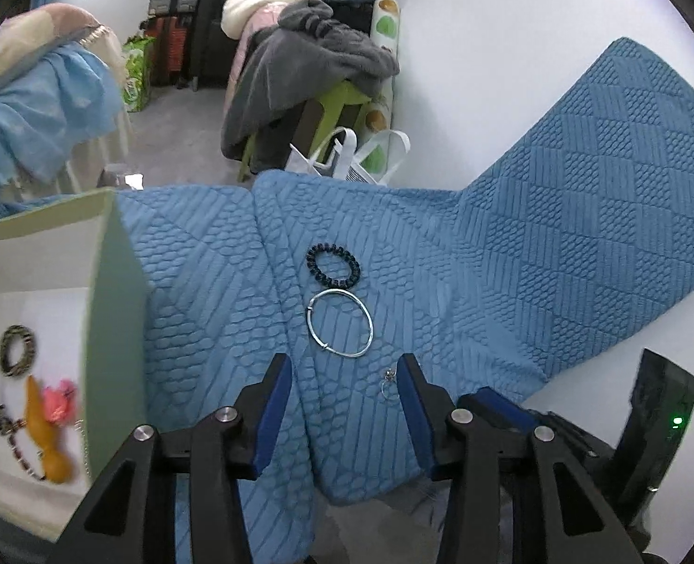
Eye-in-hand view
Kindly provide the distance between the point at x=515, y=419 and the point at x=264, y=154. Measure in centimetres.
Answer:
about 90.2 cm
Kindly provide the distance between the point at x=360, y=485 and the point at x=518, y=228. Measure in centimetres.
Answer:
about 40.8 cm
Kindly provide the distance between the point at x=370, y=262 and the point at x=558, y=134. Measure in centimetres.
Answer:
about 36.5 cm
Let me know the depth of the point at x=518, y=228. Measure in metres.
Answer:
about 0.388 m
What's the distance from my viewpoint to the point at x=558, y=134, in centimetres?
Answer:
about 30.9 cm
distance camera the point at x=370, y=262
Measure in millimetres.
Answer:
about 315 mm
